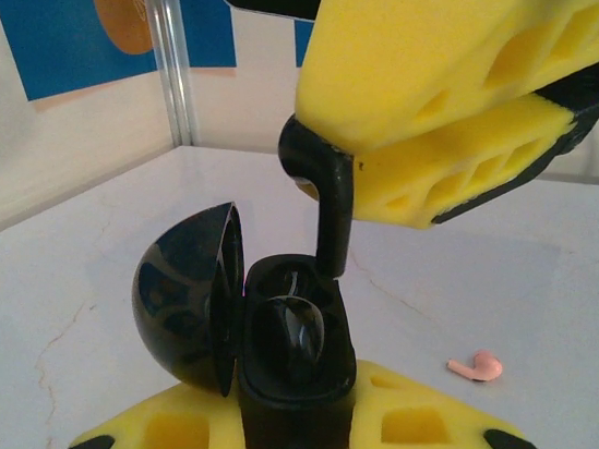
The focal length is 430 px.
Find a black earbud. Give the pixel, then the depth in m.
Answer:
[326, 202], 0.075 m

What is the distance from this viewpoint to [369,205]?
80mm

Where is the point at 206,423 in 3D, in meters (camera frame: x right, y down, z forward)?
(-0.014, 0.031, 0.066)

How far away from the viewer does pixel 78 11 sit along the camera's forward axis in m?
0.59

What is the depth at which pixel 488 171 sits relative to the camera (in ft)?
0.32

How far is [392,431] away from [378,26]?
0.202 feet

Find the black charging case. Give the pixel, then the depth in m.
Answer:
(297, 349), 0.066 m

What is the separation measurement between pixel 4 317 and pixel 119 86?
436mm

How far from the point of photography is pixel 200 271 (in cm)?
6.6

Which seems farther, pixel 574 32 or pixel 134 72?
pixel 134 72

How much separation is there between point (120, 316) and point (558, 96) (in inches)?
13.24

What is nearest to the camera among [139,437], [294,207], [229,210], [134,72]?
[139,437]

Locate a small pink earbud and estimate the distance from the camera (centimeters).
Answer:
[477,367], 27.0 centimeters

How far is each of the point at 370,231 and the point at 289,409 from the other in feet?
1.29

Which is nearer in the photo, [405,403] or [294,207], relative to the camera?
[405,403]

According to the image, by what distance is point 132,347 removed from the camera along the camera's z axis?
312mm

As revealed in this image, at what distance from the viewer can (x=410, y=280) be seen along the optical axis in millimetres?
368

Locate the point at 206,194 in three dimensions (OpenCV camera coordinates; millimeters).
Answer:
(-121, -39, 559)

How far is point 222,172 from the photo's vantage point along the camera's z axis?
626mm

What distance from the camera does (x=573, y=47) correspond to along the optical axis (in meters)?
0.07
